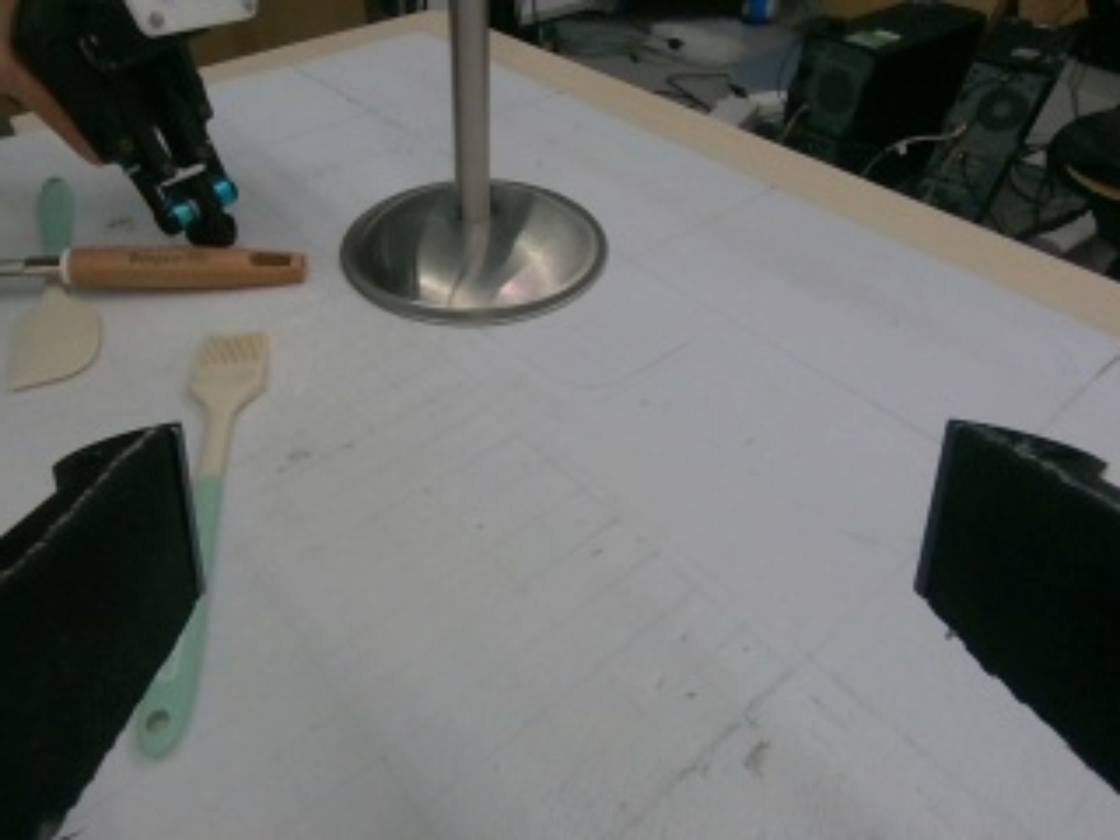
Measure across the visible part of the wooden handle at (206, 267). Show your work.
True span ≈ 12.3 cm
Edge pixels: (61, 267), (306, 267)
Span in the image = 306 - 61 = 245 px
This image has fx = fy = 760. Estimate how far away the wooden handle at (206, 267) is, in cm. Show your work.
Distance from the camera = focal length · true span / span in the image = 760 · 12.3 / 245 = 38.2 cm
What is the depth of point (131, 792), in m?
0.22
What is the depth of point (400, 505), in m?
0.29
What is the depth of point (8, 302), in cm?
39.8
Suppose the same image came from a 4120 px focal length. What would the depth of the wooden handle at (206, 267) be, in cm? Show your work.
Distance from the camera = focal length · true span / span in the image = 4120 · 12.3 / 245 = 206.8 cm
